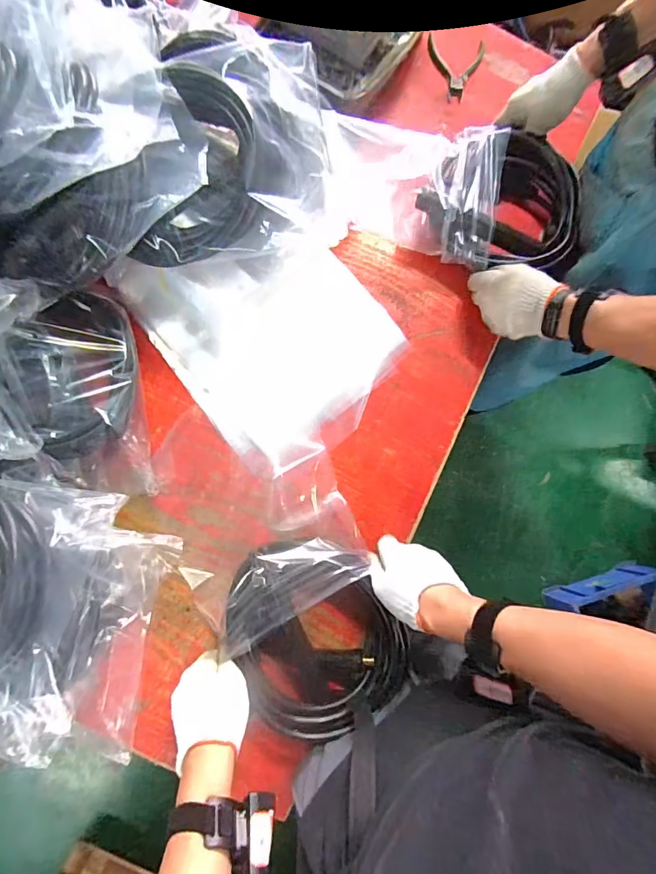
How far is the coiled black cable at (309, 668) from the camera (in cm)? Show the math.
Edges: (315, 540), (315, 744)
Actual size across the line of sight: about 26.0 cm
Size in pixels = 744 - 540 = 204 px
Focal length: about 430 px
Distance = focal length * actual size / size in pixels = 430 * 26.0 / 204 = 54.8 cm
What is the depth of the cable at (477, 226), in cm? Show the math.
Edges: (414, 203), (578, 203)
Actual size across the line of sight: about 23.9 cm
Size in pixels = 578 - 414 = 164 px
Distance = focal length * actual size / size in pixels = 430 * 23.9 / 164 = 62.7 cm
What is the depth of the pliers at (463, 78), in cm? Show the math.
Edges: (429, 32), (460, 101)
Actual size across the line of sight: about 12.2 cm
Size in pixels = sqrt((460 - 429)^2 + (101 - 32)^2) = 76 px
Distance = focal length * actual size / size in pixels = 430 * 12.2 / 76 = 69.0 cm
